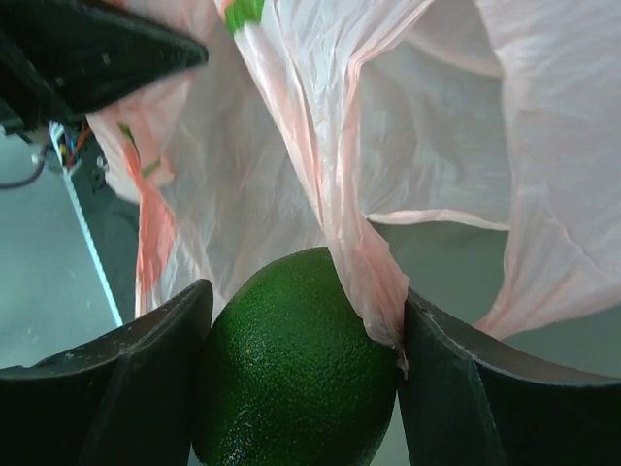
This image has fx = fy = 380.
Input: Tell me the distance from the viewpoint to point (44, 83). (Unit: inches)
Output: 7.3 inches
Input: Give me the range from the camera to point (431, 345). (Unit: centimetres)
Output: 9.4 centimetres
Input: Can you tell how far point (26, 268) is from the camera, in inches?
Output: 19.4 inches
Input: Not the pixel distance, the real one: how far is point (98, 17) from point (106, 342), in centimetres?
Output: 16.5 centimetres
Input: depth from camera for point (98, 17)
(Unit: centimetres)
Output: 17.7 centimetres
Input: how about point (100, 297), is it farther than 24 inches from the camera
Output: No
